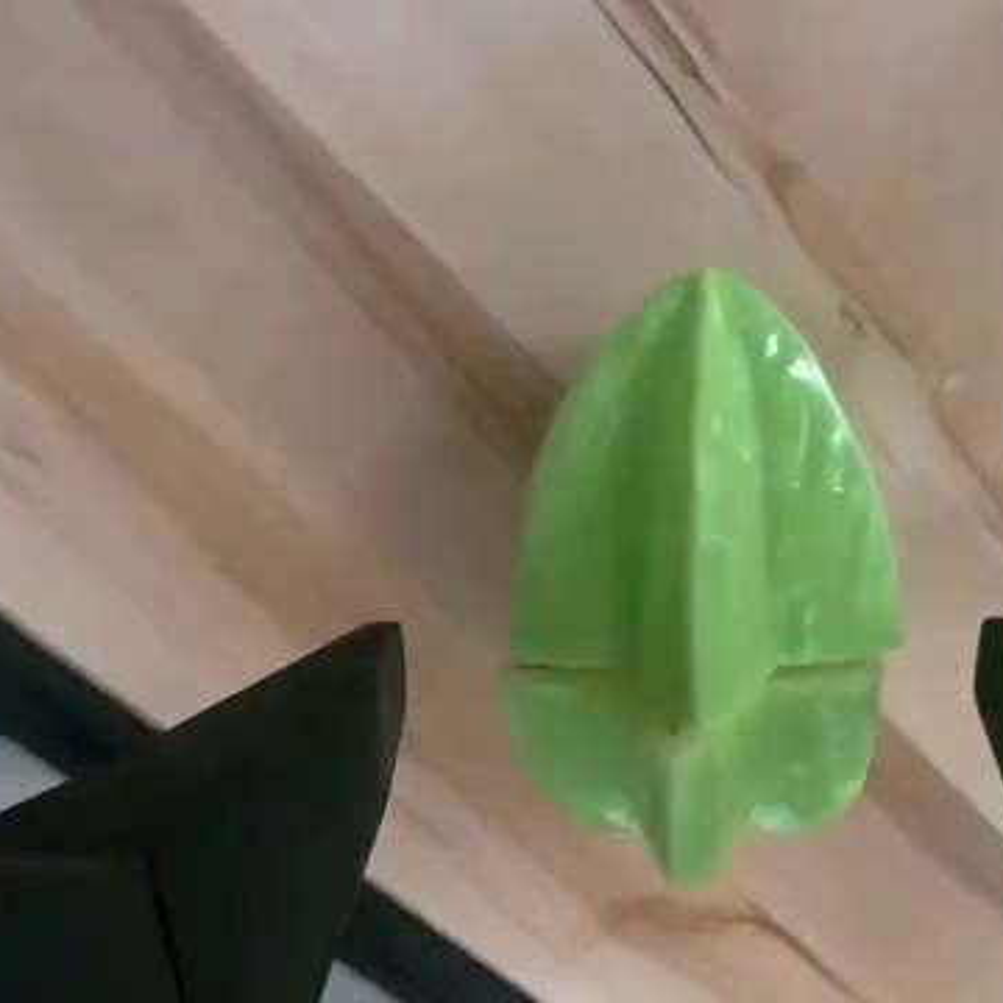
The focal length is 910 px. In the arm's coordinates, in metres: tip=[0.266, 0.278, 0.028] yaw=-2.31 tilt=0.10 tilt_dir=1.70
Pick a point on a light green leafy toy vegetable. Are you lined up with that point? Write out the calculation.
Light green leafy toy vegetable: pixel (706, 614)
Going straight down, the gripper lands at: (704, 656)
Gap right in the picture ≈ 0.000 m
Gap up in the picture ≈ 0.009 m
Picture right, in the arm's axes = (cos(yaw), sin(yaw)) = (cos(-2.31), sin(-2.31)) = (-0.674, -0.739)
Picture up, in the arm's axes = (-sin(yaw), cos(yaw)) = (0.739, -0.674)
Move = gap right × picture right + gap up × picture up = 0.000 × (-0.674, -0.739) + 0.009 × (0.739, -0.674) = (0.007, -0.006) m
Goal = tip + move = (0.266, 0.278) + (0.007, -0.006) = (0.273, 0.272) m
Distance to move = √(0.007² + (-0.006)²) = 0.009 m
Lined up (within 0.02 m)? 0.009 < 0.02, so yes
